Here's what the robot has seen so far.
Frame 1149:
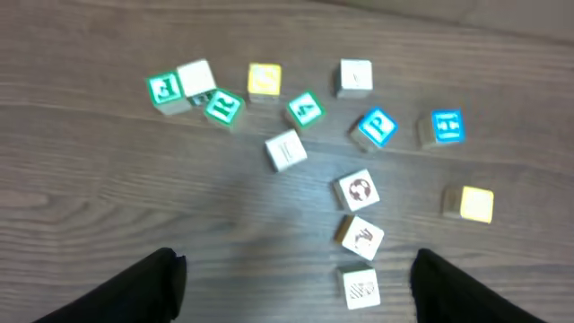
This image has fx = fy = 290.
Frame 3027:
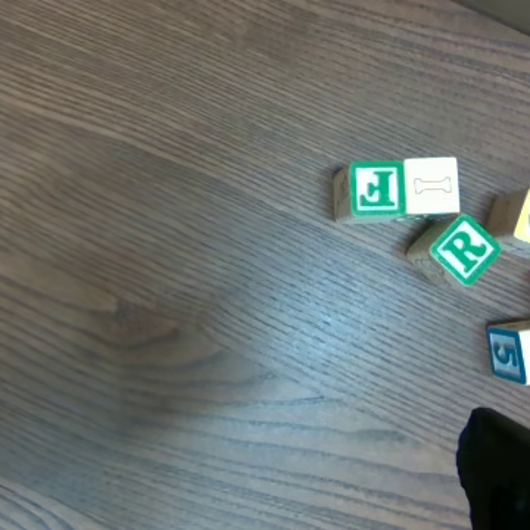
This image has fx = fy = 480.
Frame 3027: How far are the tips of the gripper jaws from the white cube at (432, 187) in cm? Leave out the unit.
21.8
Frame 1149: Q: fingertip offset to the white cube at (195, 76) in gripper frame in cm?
8.7 left / 2.3 up / 21.2 forward
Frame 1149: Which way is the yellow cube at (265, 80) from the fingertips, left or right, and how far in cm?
2.1 left
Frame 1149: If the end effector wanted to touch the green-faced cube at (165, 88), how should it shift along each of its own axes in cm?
11.4 left / 1.4 up / 20.5 forward
